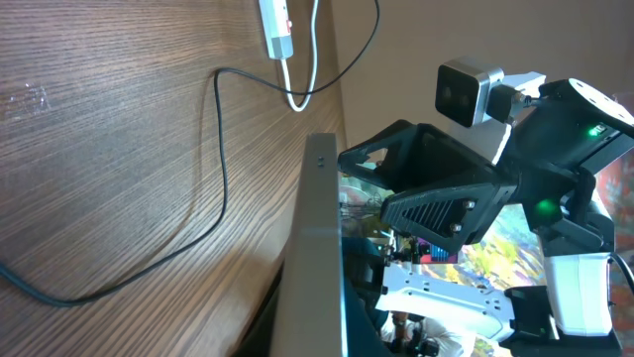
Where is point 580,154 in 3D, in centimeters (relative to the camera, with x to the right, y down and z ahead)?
(21.8, -2.1, 26.3)

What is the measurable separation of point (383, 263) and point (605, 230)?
0.28 metres

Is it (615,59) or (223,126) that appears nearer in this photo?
(223,126)

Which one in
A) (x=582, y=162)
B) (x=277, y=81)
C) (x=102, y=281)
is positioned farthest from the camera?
(x=277, y=81)

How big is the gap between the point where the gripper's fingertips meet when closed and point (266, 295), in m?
0.44

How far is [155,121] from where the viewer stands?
0.947ft

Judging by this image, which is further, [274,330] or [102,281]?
[102,281]

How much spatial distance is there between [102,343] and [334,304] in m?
0.27

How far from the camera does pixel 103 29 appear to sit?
0.792ft

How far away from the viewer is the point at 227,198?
0.40 metres

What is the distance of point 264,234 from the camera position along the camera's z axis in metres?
0.49

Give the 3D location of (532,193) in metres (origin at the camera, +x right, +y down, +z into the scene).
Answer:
(0.200, 0.013, 0.297)

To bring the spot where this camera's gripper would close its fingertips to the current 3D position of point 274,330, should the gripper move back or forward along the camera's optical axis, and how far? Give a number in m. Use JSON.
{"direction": "back", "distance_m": 0.033}

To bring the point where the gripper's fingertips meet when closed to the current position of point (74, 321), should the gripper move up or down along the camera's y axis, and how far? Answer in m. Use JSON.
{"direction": "down", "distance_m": 0.066}

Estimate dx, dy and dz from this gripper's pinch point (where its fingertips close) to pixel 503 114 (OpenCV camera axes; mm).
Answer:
(130, -79, 126)

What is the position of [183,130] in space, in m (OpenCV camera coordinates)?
(-0.135, -0.049, 0.323)

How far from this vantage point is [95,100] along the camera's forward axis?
0.774ft

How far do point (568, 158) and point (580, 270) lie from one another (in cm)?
15.3

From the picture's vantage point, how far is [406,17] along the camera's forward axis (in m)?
0.79

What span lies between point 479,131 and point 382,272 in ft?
0.99

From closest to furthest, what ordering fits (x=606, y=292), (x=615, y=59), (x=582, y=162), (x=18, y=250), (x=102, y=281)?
(x=18, y=250), (x=102, y=281), (x=582, y=162), (x=606, y=292), (x=615, y=59)

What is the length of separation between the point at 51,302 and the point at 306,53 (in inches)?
22.81

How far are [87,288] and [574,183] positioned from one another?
403 mm

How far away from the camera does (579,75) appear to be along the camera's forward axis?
0.75m

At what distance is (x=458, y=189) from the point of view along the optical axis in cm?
21.4

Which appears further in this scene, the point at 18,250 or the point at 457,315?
the point at 457,315

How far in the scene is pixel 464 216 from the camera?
0.23 m
